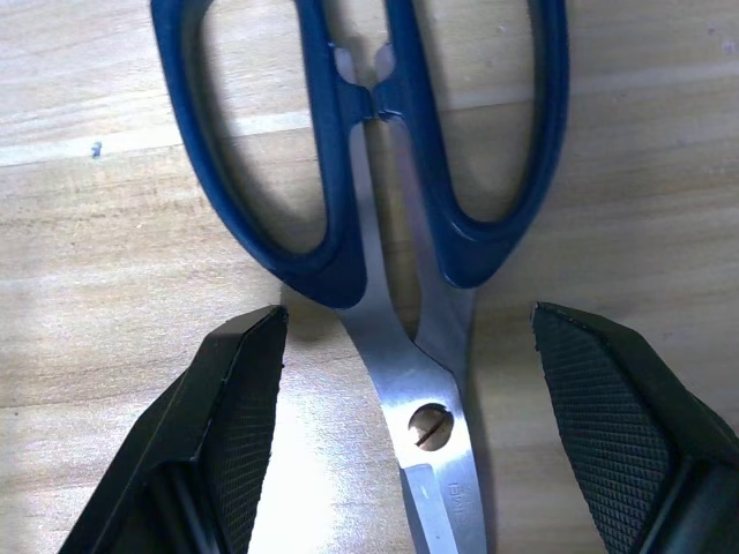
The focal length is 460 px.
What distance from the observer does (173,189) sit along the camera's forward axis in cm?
10.8

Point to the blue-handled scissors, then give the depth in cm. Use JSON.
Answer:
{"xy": [381, 173], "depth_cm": 10.4}

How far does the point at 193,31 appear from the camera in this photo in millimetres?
103

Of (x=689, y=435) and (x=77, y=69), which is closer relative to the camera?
(x=689, y=435)

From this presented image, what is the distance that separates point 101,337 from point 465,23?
0.114 meters

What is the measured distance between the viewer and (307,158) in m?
0.105

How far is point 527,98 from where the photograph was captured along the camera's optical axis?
10.4 cm

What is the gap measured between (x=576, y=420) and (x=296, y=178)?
77 millimetres

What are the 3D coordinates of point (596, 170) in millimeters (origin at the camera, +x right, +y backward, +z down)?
(52, -104, -25)

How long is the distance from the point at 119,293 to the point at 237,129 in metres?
0.049

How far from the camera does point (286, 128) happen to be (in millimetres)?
105

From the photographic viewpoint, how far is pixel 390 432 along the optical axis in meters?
0.102

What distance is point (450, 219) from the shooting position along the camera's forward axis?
0.324ft

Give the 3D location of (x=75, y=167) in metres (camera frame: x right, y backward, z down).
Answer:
(-0.071, -0.108, -0.027)

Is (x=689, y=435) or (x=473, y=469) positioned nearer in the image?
(x=689, y=435)

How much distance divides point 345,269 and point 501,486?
2.51 inches

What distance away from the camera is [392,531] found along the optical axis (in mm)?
110
